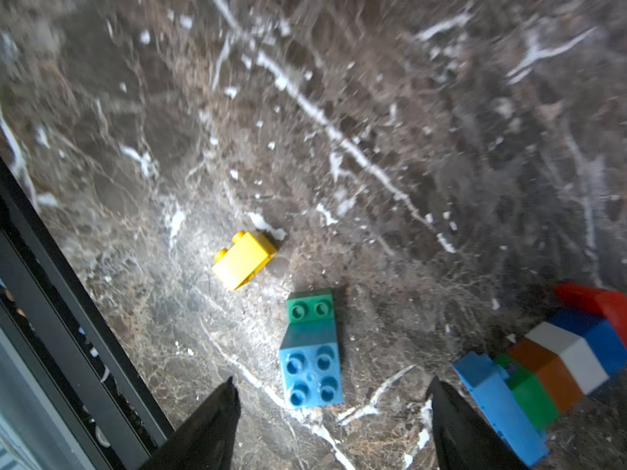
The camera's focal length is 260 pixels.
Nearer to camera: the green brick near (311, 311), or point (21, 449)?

The green brick near (311, 311)

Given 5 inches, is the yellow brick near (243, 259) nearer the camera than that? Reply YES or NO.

NO

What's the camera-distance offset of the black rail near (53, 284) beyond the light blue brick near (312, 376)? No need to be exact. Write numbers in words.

Three inches

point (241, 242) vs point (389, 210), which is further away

Point (389, 210)

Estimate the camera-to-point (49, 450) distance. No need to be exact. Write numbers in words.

Eight inches

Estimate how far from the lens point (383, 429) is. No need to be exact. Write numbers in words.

Eight inches

